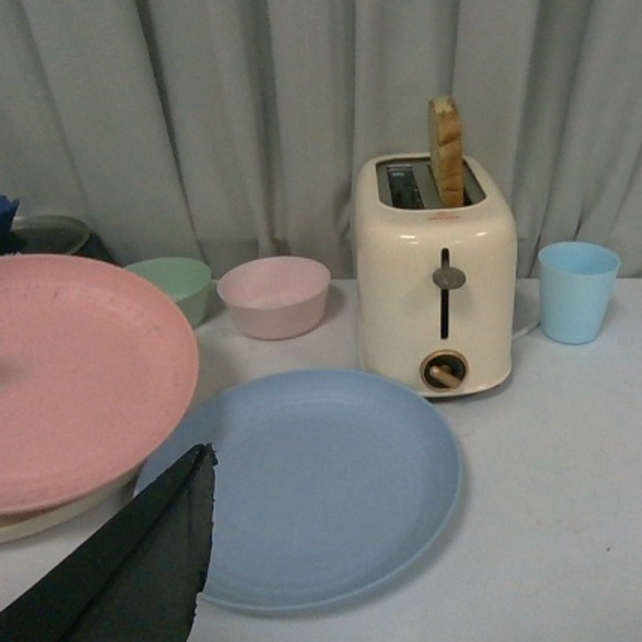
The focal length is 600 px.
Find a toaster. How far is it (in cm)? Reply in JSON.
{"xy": [433, 262], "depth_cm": 44.7}
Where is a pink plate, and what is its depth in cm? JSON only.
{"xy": [51, 366], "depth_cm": 45.4}
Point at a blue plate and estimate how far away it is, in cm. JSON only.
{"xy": [340, 468], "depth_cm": 44.7}
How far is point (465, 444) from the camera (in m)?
0.476
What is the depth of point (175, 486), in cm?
8.6
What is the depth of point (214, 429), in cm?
46.9
